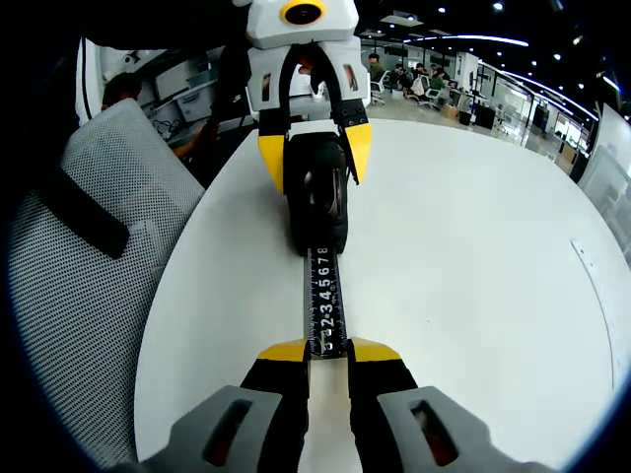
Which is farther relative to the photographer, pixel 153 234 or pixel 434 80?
pixel 434 80

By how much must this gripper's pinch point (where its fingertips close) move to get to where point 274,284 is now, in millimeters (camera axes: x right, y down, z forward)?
(-42, -29, 34)

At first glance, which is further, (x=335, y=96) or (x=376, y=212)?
(x=376, y=212)

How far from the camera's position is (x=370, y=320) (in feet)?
0.442

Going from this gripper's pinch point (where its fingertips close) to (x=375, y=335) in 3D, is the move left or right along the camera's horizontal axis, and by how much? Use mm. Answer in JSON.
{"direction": "right", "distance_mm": 30}

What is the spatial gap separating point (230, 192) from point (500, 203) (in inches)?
14.97

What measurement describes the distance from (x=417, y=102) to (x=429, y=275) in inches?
203.10

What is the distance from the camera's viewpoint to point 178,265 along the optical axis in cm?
17.6

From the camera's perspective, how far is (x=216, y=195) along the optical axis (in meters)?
0.254

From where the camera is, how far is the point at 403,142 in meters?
0.341

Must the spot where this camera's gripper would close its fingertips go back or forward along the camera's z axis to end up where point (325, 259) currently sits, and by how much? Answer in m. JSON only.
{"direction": "forward", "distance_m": 0.030}

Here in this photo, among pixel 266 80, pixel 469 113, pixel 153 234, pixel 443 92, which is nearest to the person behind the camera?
pixel 266 80

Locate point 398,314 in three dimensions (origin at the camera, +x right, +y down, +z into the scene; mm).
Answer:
(53, 52, 136)

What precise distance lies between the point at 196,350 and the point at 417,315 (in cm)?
16.6

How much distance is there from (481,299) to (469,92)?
5.197 meters

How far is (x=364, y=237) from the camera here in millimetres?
186

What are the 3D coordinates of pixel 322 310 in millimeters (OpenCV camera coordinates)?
(0, 44, 130)

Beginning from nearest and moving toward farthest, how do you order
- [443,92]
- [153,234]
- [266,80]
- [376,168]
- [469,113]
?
[266,80], [153,234], [376,168], [469,113], [443,92]

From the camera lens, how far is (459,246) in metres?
0.172

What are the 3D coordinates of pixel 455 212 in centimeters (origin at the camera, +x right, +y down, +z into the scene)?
(15.2, -3.4, 20.5)

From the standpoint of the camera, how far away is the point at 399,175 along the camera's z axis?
0.257 metres

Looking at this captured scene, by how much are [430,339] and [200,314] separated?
175 millimetres

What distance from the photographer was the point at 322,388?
106 mm

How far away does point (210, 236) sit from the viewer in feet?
0.657

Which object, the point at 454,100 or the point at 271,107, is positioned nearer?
the point at 271,107

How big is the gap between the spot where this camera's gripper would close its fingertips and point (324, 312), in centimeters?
1.7

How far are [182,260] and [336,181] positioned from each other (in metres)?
0.171
